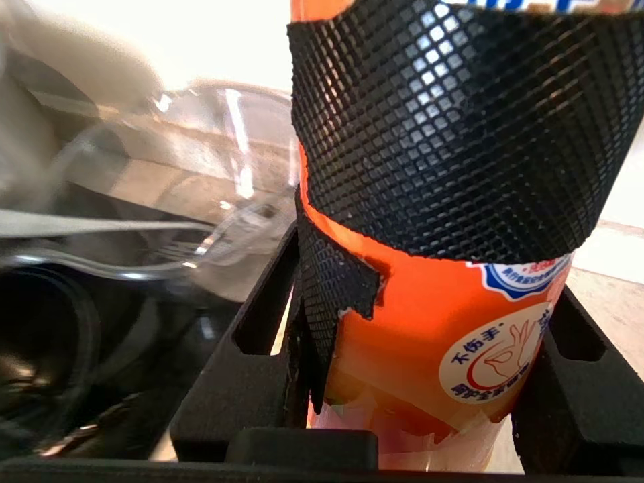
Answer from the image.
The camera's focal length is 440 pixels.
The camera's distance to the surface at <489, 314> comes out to 7.0 cm.
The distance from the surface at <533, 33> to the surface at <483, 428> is 7.7 cm.
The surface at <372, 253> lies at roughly 7.0 cm from the camera.
